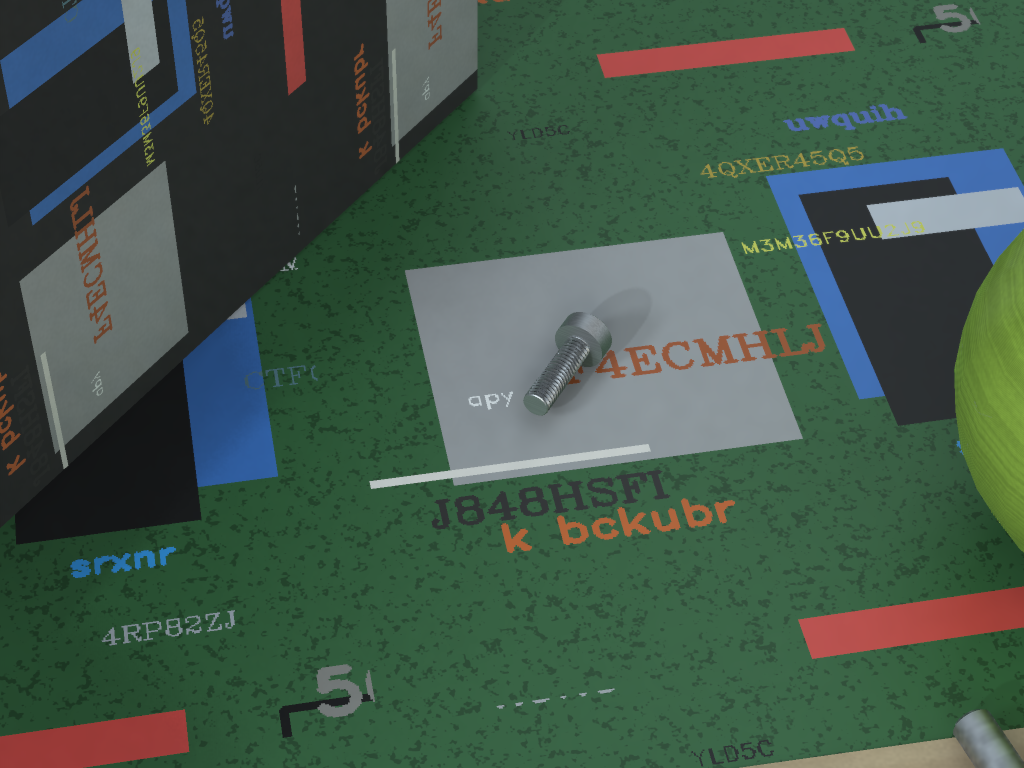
Operator: i need the depth for pixel (545, 448)
A: 38 centimeters
B: 80 centimeters
Robot: A
Operator: I'd like the distance from the camera to the bolt at (573, 353).
A: 38 centimeters
B: 70 centimeters
Robot: A
Operator: I need to know: is pixel (168, 365) over 70 centimeters from the camera?
A: No
B: Yes
Robot: A
Operator: Give the depth of pixel (947, 383) relative to the camera.
A: 39 centimeters
B: 9 centimeters
C: 15 centimeters
D: 24 centimeters
Robot: A
Operator: Distance of pixel (35, 4) from the lens?
A: 15 centimeters
B: 32 centimeters
Robot: B
Operator: How far apart are pixel (58, 41) and pixel (168, 365) in real space, point to point?
A: 4 centimeters
B: 2 centimeters
C: 15 centimeters
D: 8 centimeters
Robot: D
Operator: So how far is pixel (545, 448) from the bolt at (573, 353)? Give it in cm. Round it.
Robot: 2 centimeters.
Operator: 27 centimeters — is pixel (490, 747) closer than that to the camera?
A: Yes
B: No
Robot: B
